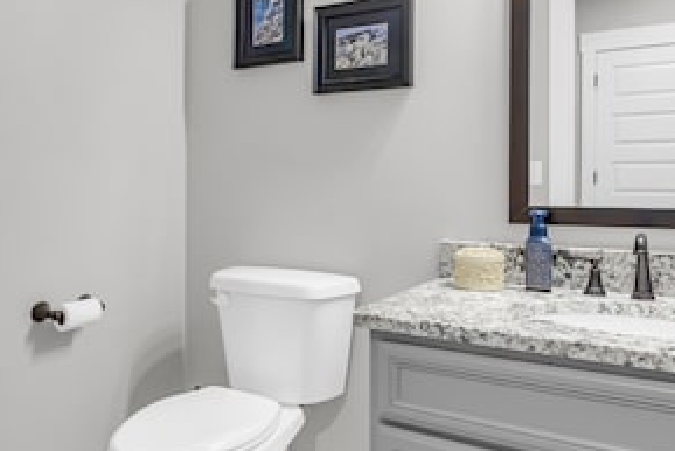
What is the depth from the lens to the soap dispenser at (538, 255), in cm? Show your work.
Edges: (539, 208), (538, 292)
Actual size parallel to the image plane ≈ 20.6 cm
Size in the image = √((539 - 538)² + (292 - 208)²) = 84 px
Focal length ≈ 620 px
Depth = focal length × actual size / size in the image = 620 × 20.6 / 84 = 152.0 cm
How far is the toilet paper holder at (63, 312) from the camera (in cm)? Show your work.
Edges: (29, 318), (106, 307)
Actual size parallel to the image plane ≈ 22.1 cm
Size in the image = √((106 - 29)² + (318 - 307)²) = 78 px
Depth = focal length × actual size / size in the image = 620 × 22.1 / 78 = 175.7 cm
